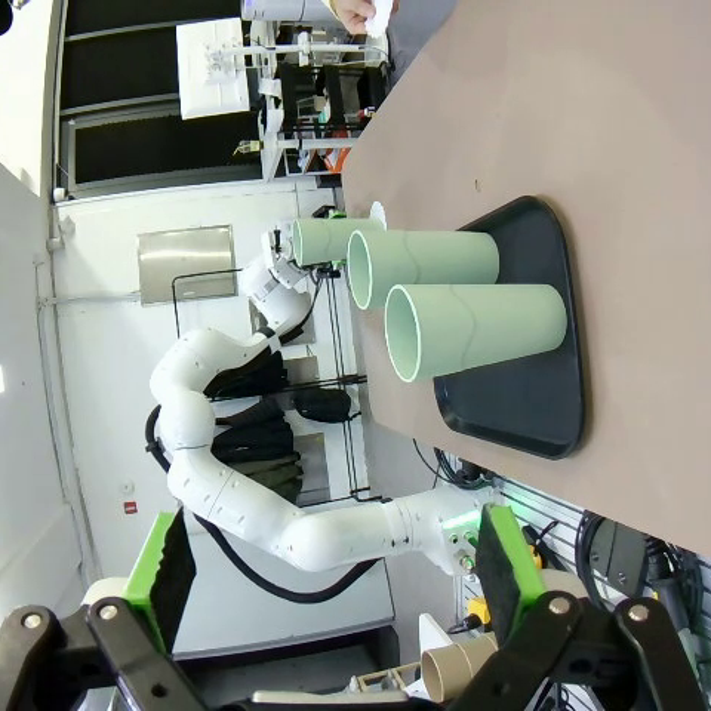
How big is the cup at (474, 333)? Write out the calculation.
Real span ≈ 17.3 cm
Opposite edges: (385, 333), (565, 333)
Span in pixels = 565 - 385 = 180 px
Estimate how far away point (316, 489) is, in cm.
439.1
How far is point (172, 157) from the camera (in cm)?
410.1
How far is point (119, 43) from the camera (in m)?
3.800
